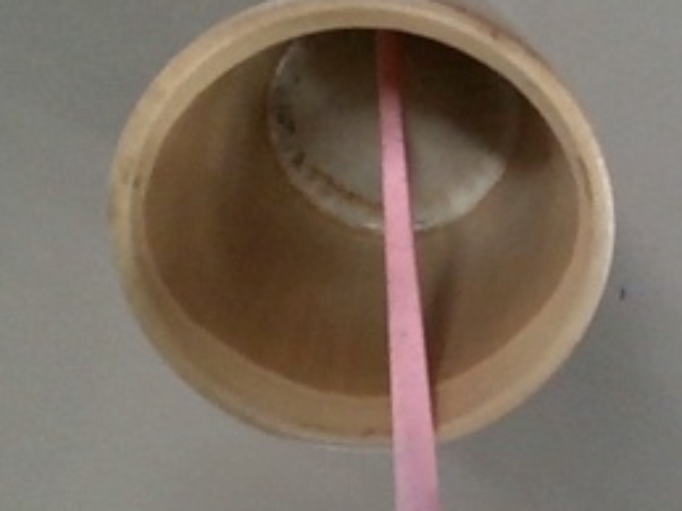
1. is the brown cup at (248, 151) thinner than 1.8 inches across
No.
